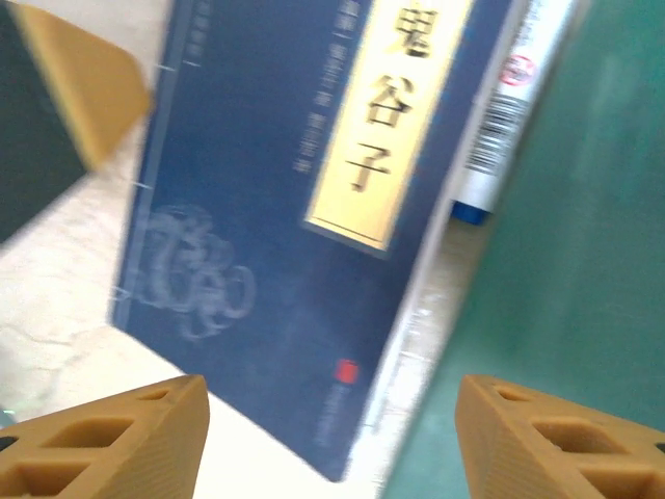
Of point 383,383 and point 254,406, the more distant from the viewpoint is point 254,406.
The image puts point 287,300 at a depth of 0.149 m.
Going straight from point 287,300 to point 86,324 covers 0.122 m.
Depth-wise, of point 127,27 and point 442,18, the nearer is point 442,18.
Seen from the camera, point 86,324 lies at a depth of 0.204 m.
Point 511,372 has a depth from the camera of 0.119 m.
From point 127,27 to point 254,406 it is 0.172 m.
